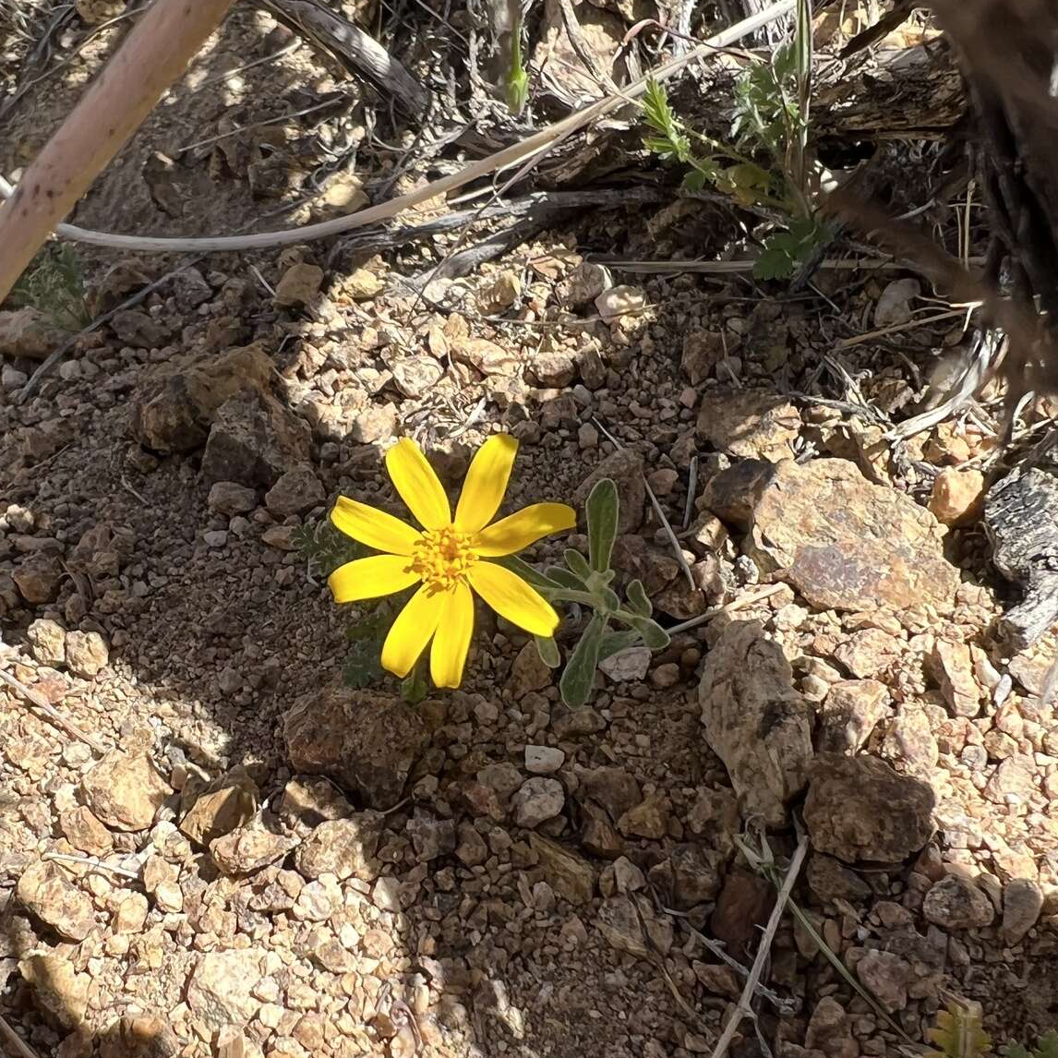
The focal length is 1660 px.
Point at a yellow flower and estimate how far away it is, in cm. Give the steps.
Pixel: (447, 558)
Edge pixels: (388, 671), (509, 437)
Size in the image = √((509 − 388)² + (671 − 437)²) = 263 px
Physical size ≈ 3.8 cm
Depth = focal length × physical size / size in the image = 1660 × 3.8 / 263 = 24.0 cm
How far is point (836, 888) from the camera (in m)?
0.226
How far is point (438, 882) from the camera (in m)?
0.234
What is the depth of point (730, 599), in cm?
25.1
